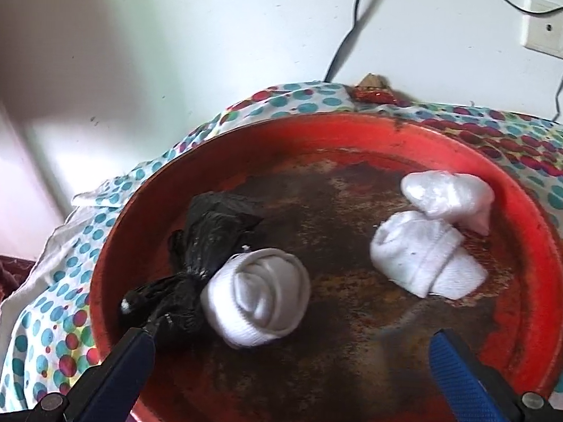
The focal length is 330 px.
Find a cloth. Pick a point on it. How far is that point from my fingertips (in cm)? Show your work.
Where the fingertips would meet: pixel (291, 322), depth ≈ 13.1 cm
Cloth: pixel (255, 299), depth ≈ 15.6 cm
Ahead = object depth − fingertip depth = 15.6 − 13.1 = 2.5 cm
Right of the fingertips ≈ -1.7 cm
Down from the fingertips ≈ -0.5 cm
Distance = √(ahead² + right² + down²) = √(2.5² + (-1.7)² + (-0.5)²) = 3.1 cm
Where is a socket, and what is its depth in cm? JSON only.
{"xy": [536, 28], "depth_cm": 29.3}
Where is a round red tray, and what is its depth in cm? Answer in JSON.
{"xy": [335, 414], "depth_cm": 15.1}
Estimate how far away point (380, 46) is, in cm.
38.4
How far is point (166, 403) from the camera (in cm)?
14.6
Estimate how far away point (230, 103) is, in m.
0.479
